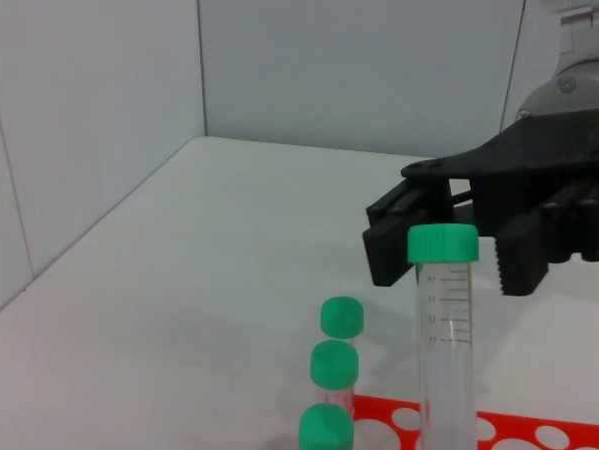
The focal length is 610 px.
**Relative to the rack near (546, 436), how far back does the spot at pixel (379, 330) sit?**
The gap is 150 millimeters.

**depth from camera for the spot at pixel (54, 99)**
Depth: 494 millimeters.

**what is distance between the rack near (546, 436) and the spot at pixel (97, 284)**
I'd say 352 millimeters.

**Please give distance of the spot at pixel (379, 330) from the spot at pixel (66, 386).**
They're about 222 millimeters apart.

